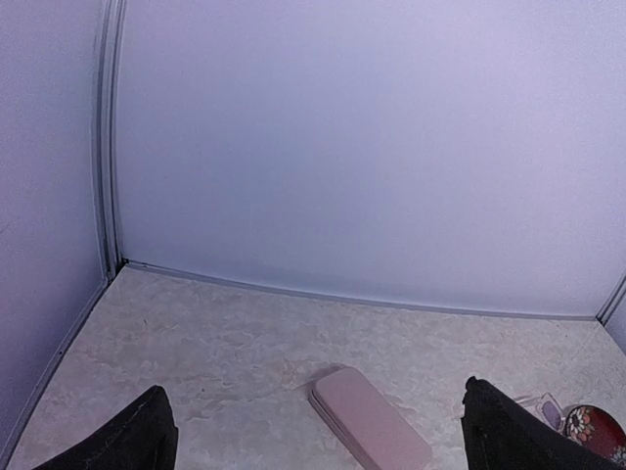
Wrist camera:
quick q: pixel (356, 236) farther from cam than pixel (388, 51)? True or false?
true

how far is pixel (335, 305) from pixel (356, 236) in real life
(Unit: centimeters)
12.3 centimeters

What's nearer the camera in this picture, pixel (213, 34) or pixel (335, 305)?
pixel (213, 34)

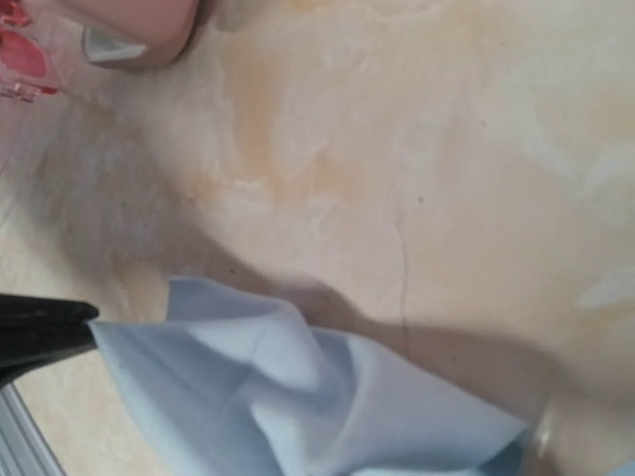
quick q: pixel (395, 395) farther from cam than pixel (77, 141)? True or false?
false

how far is pixel (323, 111) from pixel (77, 141) in real life
(Unit: centimeters)
15.8 centimeters

What's nearer the camera in this picture, pixel (302, 124) or pixel (624, 202)?
pixel (624, 202)

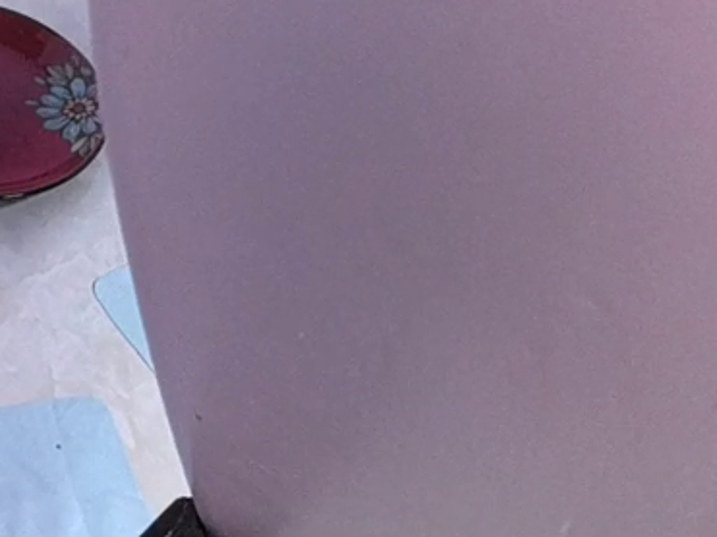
quick q: pixel (590, 510) farther from cam than pixel (74, 165)? True or false?
false

how far is pixel (590, 510) from pixel (114, 14) in real life
(Unit: centimeters)
6.1 centimeters

What's nearer the camera in this picture, pixel (344, 499) or pixel (130, 470)?
pixel (344, 499)

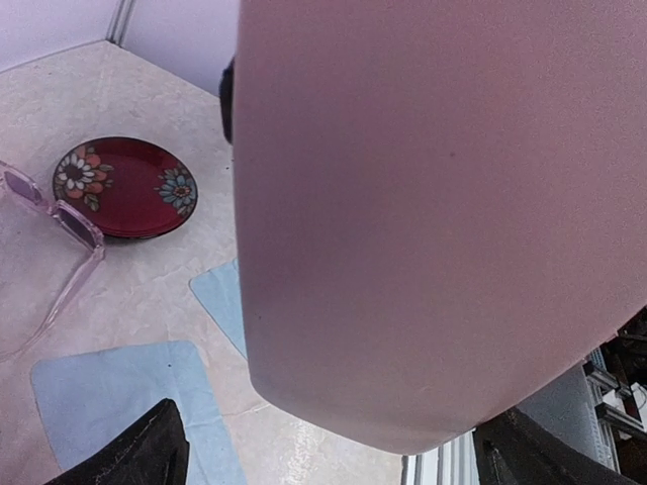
quick q: pixel (40, 437) farther from cam than pixel (189, 405)? True or false?
false

how far is pixel (96, 274) from pixel (164, 336) in real life
(Unit: centimeters)
8.3 centimeters

What's nearer the camera in this picture, pixel (96, 274) or pixel (375, 180)?
pixel (375, 180)

